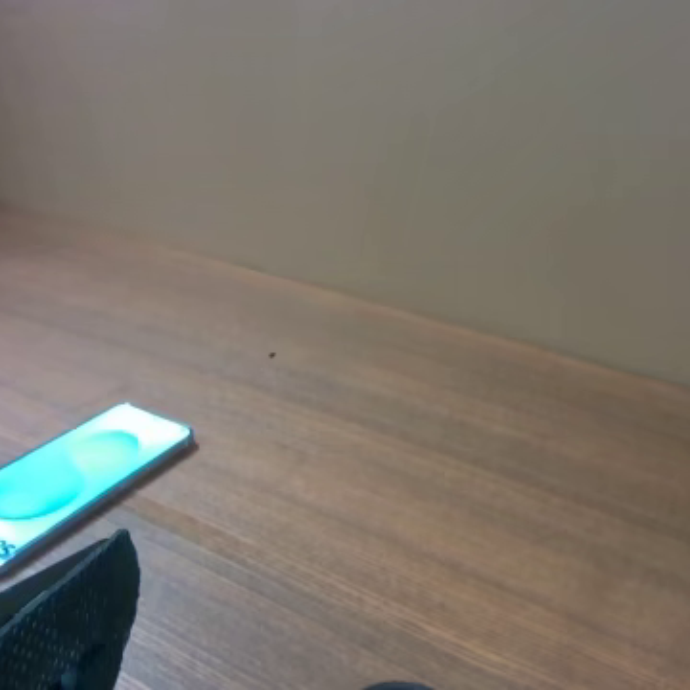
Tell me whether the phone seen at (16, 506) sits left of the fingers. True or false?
True
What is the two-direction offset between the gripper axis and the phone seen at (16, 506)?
Left: 9.2 in; down: 6.0 in
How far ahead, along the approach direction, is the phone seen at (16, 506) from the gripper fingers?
7.8 in
